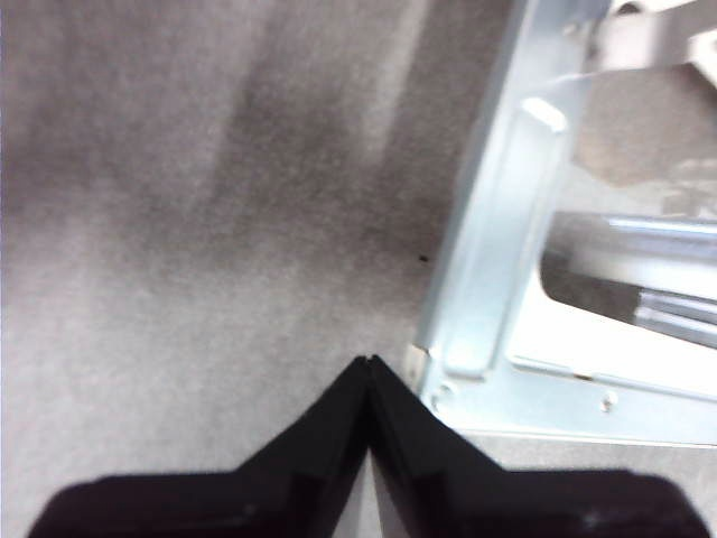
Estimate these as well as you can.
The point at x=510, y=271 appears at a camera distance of 5 in.
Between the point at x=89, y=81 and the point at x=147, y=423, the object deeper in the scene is the point at x=147, y=423.
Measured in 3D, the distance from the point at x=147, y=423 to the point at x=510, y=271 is 4 in.
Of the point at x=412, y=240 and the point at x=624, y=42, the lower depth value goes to the point at x=624, y=42.
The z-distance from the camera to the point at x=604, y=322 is 6 in.
